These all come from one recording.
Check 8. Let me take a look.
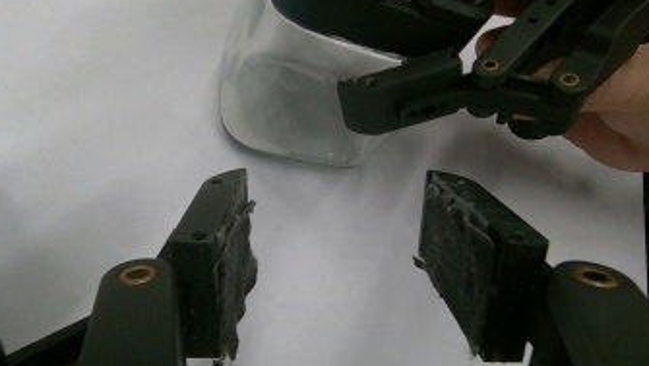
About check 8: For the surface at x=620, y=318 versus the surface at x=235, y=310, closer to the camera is the surface at x=620, y=318.
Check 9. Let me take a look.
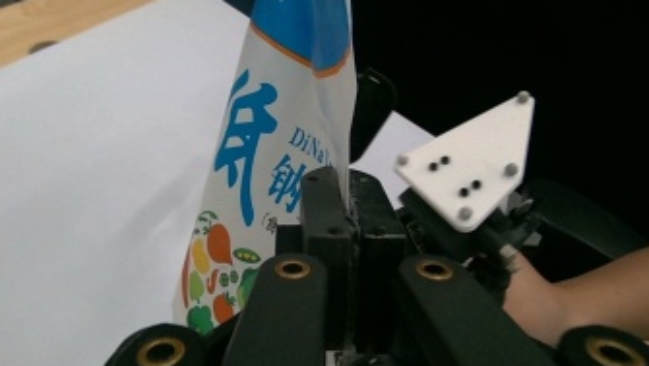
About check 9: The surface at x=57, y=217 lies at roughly 29.4 centimetres from the camera.
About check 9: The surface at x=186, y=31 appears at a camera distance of 49.5 centimetres.
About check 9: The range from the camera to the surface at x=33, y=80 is 36.0 centimetres.
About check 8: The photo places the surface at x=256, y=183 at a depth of 17.4 centimetres.
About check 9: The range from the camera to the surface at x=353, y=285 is 8.6 centimetres.
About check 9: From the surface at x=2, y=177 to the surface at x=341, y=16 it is 31.5 centimetres.
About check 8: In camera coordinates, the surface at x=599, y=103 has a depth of 18.1 centimetres.
